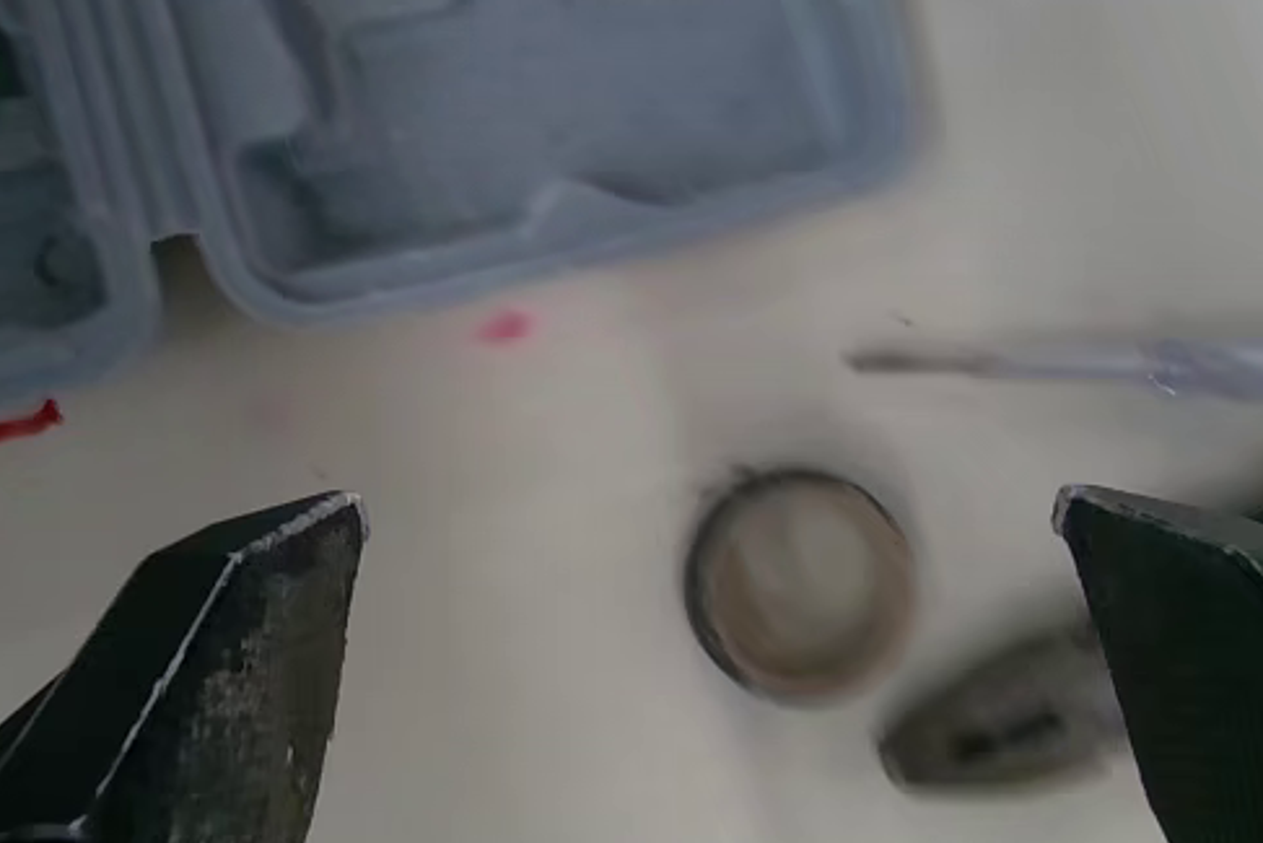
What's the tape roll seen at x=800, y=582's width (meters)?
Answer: 0.042
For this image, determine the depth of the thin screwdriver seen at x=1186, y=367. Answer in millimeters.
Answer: 189
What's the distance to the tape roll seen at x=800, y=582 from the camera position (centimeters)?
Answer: 17.8
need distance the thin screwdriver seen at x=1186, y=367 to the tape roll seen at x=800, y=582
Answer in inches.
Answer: 3.3
